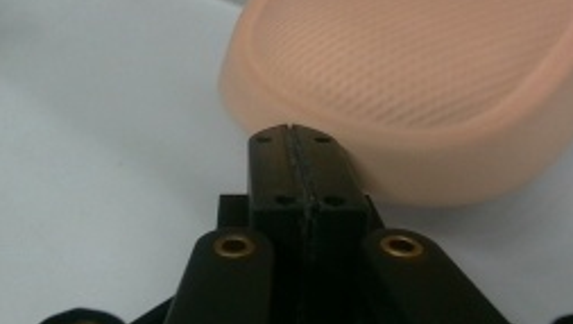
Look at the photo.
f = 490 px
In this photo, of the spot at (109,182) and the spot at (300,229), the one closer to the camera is the spot at (300,229).
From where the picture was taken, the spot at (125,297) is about 13.6 cm away.
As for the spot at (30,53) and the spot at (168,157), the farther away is the spot at (30,53).
